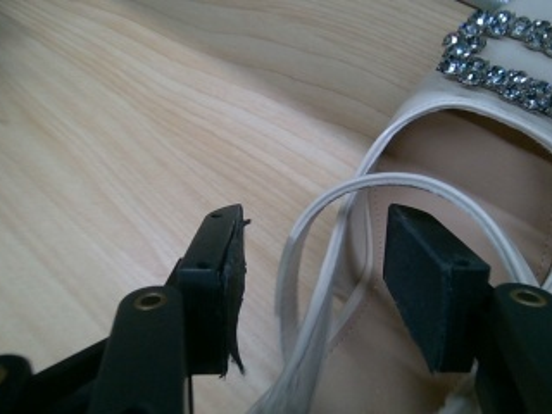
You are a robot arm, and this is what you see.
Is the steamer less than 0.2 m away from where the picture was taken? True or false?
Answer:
I'd need a view that shows the steamer, and this one doesn't.
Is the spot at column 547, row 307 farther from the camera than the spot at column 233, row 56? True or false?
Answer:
False.
